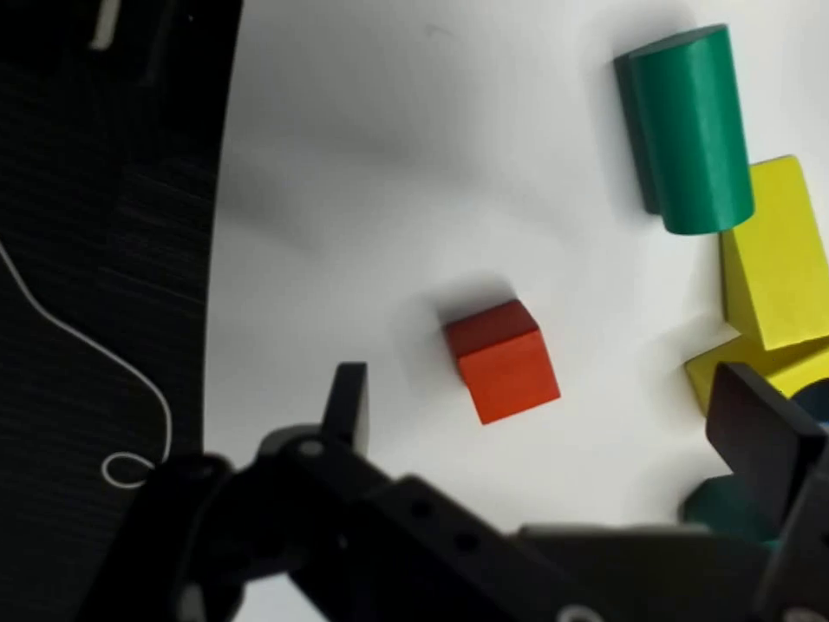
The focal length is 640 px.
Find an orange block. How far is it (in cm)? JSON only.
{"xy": [499, 350], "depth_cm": 22.0}
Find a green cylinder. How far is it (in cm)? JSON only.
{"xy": [683, 101], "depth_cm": 20.1}
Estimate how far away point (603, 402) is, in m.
0.266
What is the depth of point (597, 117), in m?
0.223
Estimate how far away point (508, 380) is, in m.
0.224
